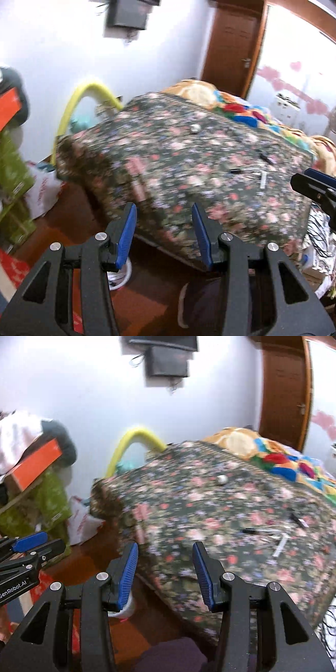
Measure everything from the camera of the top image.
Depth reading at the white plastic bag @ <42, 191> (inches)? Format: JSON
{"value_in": 26.0}
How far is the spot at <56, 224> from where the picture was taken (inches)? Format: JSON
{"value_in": 26.7}
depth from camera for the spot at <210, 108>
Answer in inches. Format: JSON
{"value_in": 30.4}
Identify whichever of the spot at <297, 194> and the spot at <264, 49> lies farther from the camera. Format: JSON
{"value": "spot at <264, 49>"}
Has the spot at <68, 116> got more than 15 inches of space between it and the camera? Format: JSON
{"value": true}
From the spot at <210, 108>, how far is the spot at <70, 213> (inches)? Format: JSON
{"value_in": 37.8}
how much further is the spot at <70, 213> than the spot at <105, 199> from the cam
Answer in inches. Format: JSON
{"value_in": 12.3}
